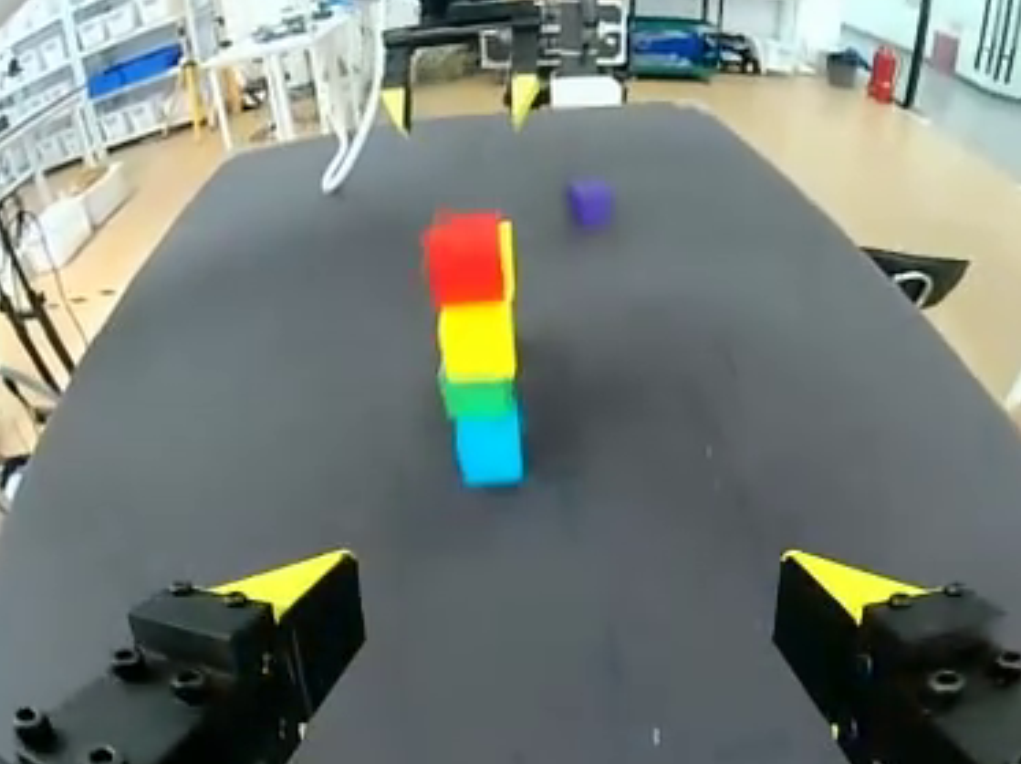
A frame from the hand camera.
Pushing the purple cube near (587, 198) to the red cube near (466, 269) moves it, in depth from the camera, closer
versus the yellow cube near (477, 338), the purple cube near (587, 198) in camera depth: farther
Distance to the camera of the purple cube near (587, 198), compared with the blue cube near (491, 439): farther.
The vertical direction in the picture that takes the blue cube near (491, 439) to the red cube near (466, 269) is up.
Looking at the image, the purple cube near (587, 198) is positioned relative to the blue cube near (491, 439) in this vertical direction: up.
